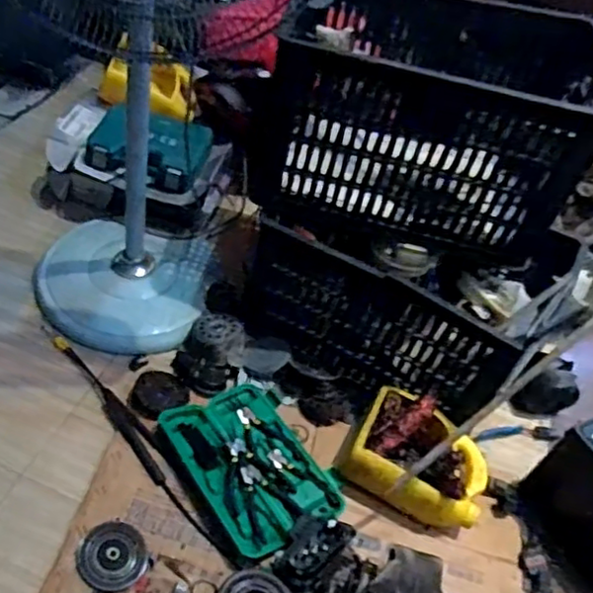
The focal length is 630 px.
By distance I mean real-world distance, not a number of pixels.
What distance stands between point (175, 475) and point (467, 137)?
0.696 m

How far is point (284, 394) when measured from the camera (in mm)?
1165

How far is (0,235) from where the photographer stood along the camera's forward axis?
1341 millimetres

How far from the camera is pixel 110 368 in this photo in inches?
45.28

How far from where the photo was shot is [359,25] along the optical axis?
1.282 m

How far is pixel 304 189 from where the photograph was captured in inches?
43.84

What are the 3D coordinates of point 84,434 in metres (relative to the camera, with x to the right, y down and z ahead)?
(-0.369, 0.239, 1.036)

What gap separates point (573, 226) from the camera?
4.866 ft

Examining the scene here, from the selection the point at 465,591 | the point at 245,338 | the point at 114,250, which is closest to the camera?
the point at 465,591

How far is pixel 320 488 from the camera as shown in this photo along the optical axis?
40.86 inches

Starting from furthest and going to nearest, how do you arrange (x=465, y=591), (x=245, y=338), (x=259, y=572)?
(x=245, y=338)
(x=465, y=591)
(x=259, y=572)

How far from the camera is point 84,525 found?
90.2 cm

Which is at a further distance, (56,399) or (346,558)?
(56,399)

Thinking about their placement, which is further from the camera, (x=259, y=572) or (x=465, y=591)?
(x=465, y=591)

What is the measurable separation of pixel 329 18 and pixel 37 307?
787 mm

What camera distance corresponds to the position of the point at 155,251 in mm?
1354

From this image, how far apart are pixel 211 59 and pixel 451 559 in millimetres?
1184

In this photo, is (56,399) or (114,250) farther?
(114,250)

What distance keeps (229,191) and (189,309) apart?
491 millimetres

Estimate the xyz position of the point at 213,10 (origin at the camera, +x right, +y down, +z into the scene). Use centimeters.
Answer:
(-19.1, -62.0, 144.1)

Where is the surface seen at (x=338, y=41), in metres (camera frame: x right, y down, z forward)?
(0.063, -0.442, 1.183)

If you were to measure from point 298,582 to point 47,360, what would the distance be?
608 mm

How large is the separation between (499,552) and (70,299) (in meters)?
0.905
